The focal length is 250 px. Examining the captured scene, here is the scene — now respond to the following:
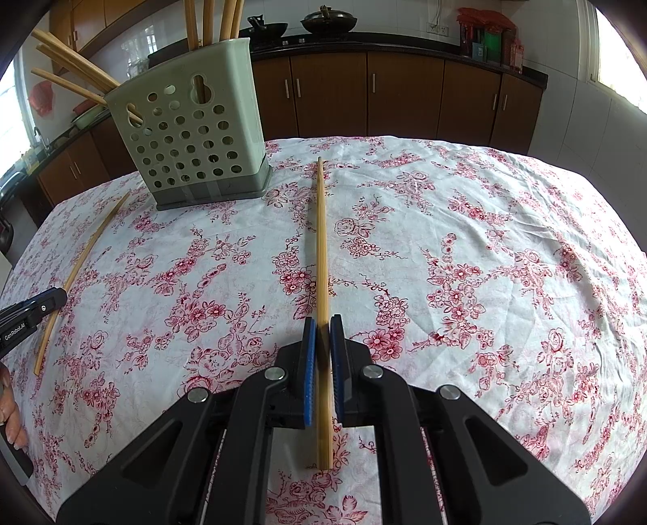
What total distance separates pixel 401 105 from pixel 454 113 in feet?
1.077

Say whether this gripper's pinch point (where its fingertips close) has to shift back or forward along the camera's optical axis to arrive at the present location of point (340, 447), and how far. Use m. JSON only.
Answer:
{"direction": "back", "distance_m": 0.038}

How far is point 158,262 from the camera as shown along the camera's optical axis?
17.5 cm

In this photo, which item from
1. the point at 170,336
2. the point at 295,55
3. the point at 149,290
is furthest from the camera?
the point at 295,55

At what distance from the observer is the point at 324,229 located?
0.582 feet

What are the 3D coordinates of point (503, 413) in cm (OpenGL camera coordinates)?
(9.5, -8.0, -8.7)

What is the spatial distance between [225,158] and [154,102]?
86 millimetres

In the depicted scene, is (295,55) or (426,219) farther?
(295,55)

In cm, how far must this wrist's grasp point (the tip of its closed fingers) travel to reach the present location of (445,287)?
8.0

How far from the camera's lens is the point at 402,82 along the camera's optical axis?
3.274ft

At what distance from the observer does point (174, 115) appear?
150mm

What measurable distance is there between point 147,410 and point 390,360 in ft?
0.467

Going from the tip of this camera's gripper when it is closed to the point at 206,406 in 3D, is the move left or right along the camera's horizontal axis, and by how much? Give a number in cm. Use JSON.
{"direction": "left", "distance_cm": 3.5}

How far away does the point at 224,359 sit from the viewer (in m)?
0.123

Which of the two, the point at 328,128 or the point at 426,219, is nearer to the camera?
the point at 426,219

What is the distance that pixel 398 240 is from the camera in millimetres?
174

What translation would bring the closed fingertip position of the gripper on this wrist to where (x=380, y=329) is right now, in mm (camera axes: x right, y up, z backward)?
(30, 0, -1)

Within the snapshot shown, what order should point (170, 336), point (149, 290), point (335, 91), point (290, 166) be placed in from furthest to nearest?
1. point (335, 91)
2. point (290, 166)
3. point (149, 290)
4. point (170, 336)

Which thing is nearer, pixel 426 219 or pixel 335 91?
pixel 426 219

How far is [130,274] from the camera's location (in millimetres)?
168

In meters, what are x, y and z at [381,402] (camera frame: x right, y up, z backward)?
(0.017, -0.040, -0.062)

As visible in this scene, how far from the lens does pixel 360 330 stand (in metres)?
0.131

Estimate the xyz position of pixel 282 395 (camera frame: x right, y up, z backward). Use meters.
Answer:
(-0.013, -0.042, -0.069)

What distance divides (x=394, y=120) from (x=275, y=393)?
1439 mm

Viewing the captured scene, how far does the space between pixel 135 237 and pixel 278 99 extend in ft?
4.019

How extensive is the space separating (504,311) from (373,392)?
11.7 cm

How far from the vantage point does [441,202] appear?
203mm
